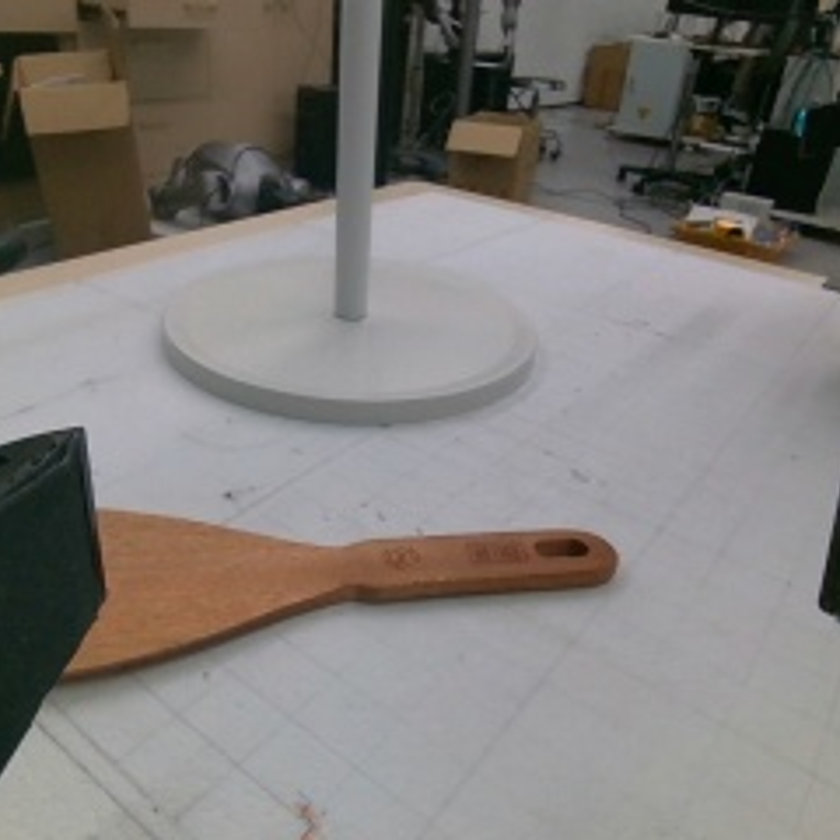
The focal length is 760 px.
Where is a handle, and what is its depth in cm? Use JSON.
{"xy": [474, 565], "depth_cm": 25.7}
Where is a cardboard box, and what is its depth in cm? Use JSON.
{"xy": [495, 138], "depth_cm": 295.7}
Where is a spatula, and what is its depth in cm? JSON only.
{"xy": [208, 582], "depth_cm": 24.3}
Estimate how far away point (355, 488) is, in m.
0.306
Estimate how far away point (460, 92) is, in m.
3.691
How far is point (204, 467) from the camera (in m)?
0.311
